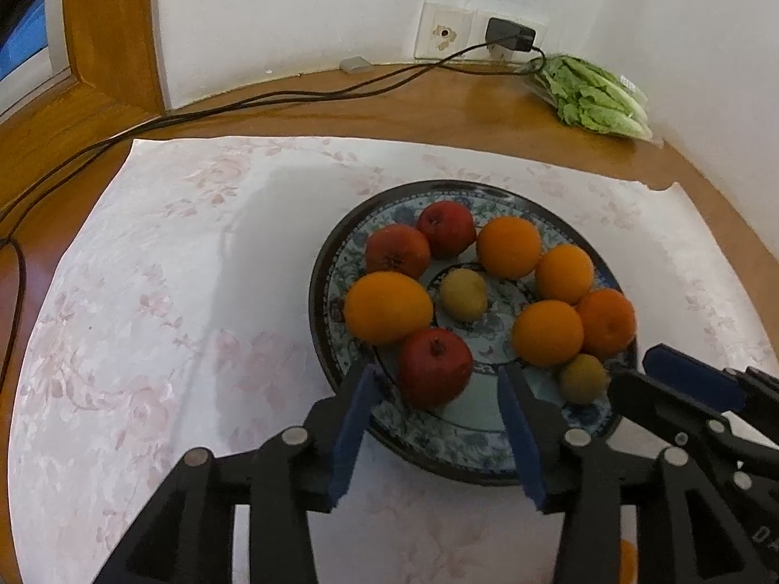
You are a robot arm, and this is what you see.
Query: Which way should the round orange @ <547, 331> slide to get closer to the centre of the photo, left or right?
Result: left
Query: On a centred gripper, which side is a bumper pad against the round orange @ <547, 331> least needed, right or left?
Result: left
